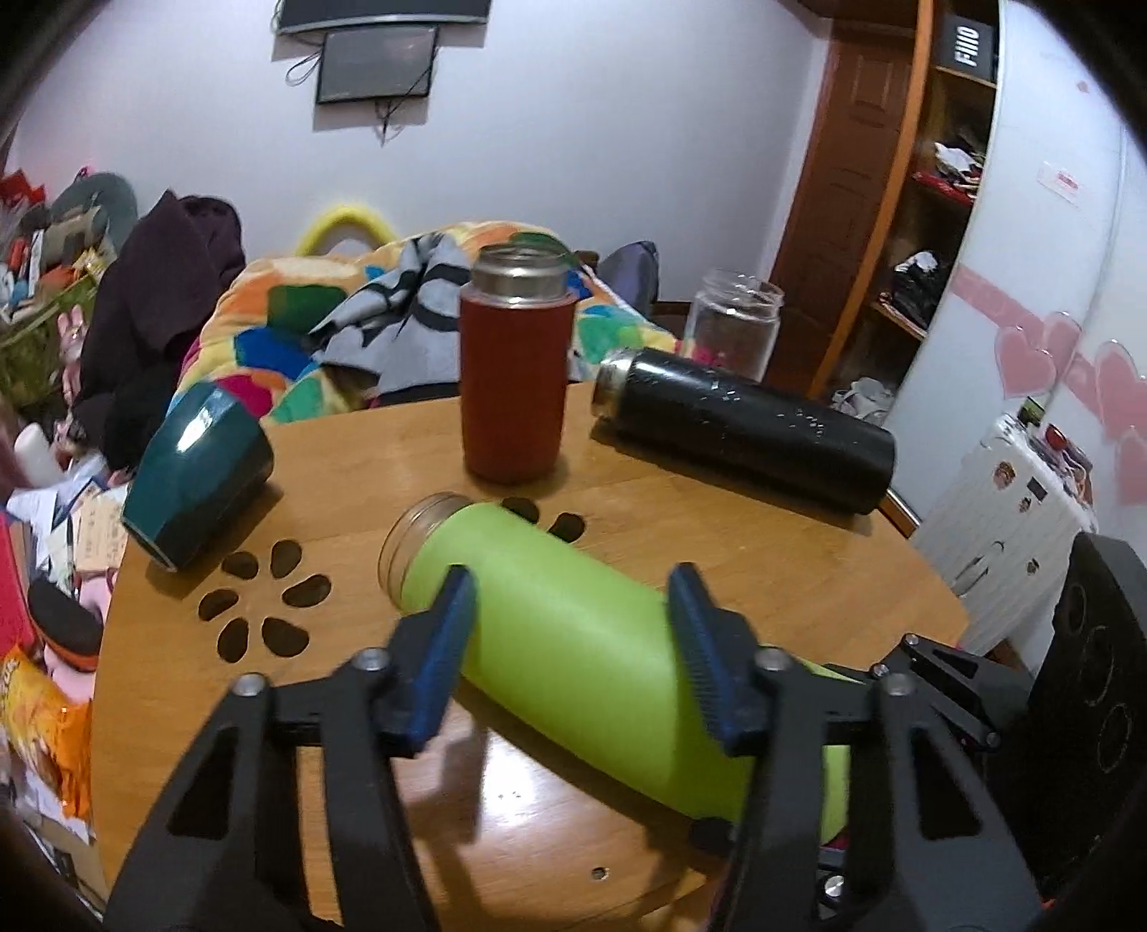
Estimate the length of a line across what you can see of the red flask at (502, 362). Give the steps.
Actual size ≈ 5.6 cm
Edge pixels: (460, 361), (568, 366)
Apparent size = √((568 − 460)² + (366 − 361)²) = 108 px
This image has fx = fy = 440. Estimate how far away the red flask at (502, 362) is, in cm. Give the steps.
Depth = focal length × actual size / apparent size = 440 × 5.6 / 108 = 22.8 cm
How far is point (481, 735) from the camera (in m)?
0.141
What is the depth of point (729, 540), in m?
0.240
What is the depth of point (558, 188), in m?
1.562
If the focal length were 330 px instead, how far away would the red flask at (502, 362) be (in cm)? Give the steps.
Depth = focal length × actual size / apparent size = 330 × 5.6 / 108 = 17.1 cm
